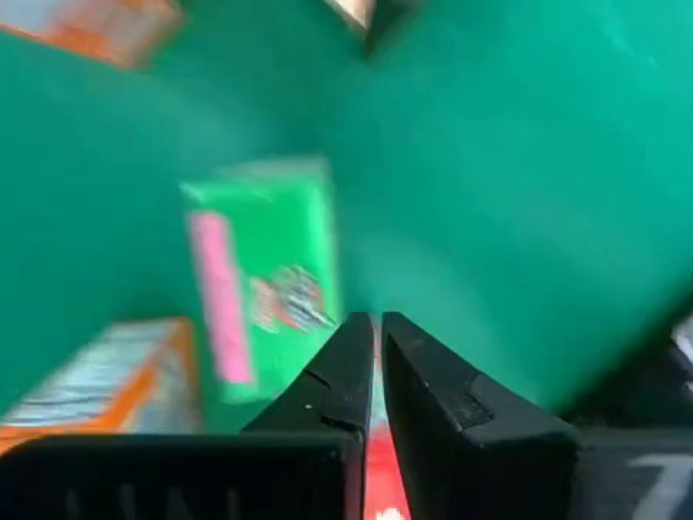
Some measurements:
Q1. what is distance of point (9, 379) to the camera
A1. 29.1 centimetres

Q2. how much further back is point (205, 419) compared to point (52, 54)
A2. 5.0 centimetres

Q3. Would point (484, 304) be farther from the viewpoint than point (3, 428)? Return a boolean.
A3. True

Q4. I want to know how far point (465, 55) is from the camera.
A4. 24.4 centimetres

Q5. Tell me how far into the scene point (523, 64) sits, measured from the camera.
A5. 24.5 centimetres

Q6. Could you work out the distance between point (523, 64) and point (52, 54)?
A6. 24.7 centimetres

